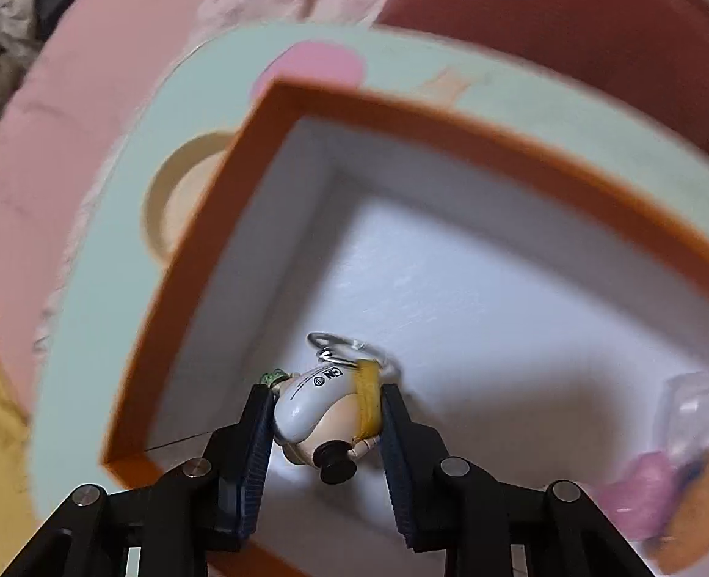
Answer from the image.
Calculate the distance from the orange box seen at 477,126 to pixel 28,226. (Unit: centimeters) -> 63.9 cm.
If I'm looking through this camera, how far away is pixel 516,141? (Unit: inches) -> 3.0 in.
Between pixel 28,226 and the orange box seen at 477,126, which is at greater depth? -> Pixel 28,226.
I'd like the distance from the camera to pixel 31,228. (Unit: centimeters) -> 41.7 cm.
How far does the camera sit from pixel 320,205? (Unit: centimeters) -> 14.7 cm.
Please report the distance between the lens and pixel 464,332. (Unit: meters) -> 0.134 m.
